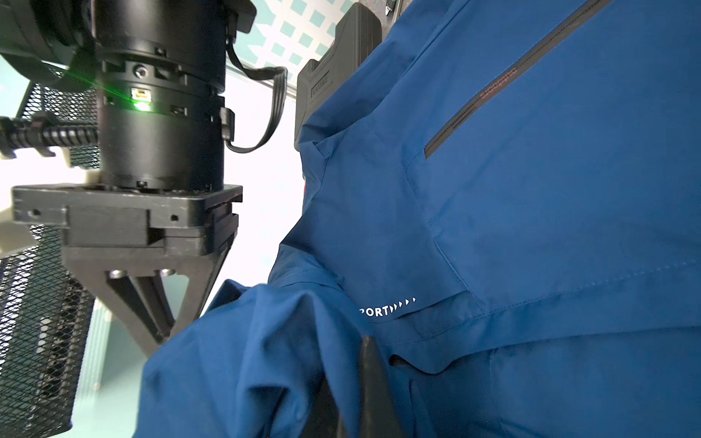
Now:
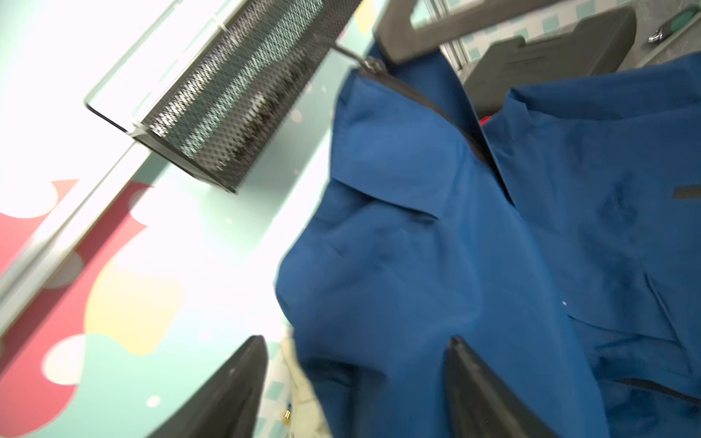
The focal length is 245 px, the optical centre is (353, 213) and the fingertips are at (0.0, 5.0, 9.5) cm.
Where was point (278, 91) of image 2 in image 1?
[63, 298]
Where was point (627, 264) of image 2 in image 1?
[425, 234]
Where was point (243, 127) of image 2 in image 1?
[40, 361]
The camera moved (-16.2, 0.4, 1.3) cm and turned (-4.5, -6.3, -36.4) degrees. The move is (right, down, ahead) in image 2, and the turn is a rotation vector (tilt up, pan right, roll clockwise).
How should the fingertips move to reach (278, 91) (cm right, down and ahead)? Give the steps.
Match in image 1: (63, 298)
Lens distortion: small
Corrected for the turn = (63, 298) rotated by (4.5, 6.3, 36.4) degrees = (129, 111)
Disparity in x = 129 - 278 = -149 px
Pixels from centre = 129 - 353 = -224 px
Depth = (focal length × move right - pixels from centre × move ahead) / disparity = (245 × (-16.2) - (-224) × 1.3) / (-149) = (-3969 - (-291.2)) / (-149) = -3677.8 / (-149) = 24.7 cm
Right of the camera ≈ -7.6 cm
Down from the camera ≈ -11.5 cm
Offset = (right, down, depth) - fingertips = (-7.6, -11.5, 24.7) - (0.0, 5.0, 9.5) = (-7.6, -16.5, 15.2) cm
Between the fingers? no
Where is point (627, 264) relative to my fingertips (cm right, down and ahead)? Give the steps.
Match in image 1: (425, 234)
Lens distortion: small
Corrected for the turn = (425, 234) rotated by (4.5, 6.3, 36.4) degrees = (431, 264)
Disparity in x = 431 - 627 = -196 px
Pixels from centre = 431 - 353 = 78 px
Depth = (focal length × move right - pixels from centre × move ahead) / disparity = (245 × (-16.2) - 78 × 1.3) / (-196) = (-3969 - 101.4) / (-196) = -4070.4 / (-196) = 20.8 cm
Right of the camera ≈ 23.3 cm
Down from the camera ≈ 4.1 cm
Offset = (right, down, depth) - fingertips = (23.3, 4.1, 20.8) - (0.0, 5.0, 9.5) = (23.3, -0.9, 11.3) cm
Between the fingers? no
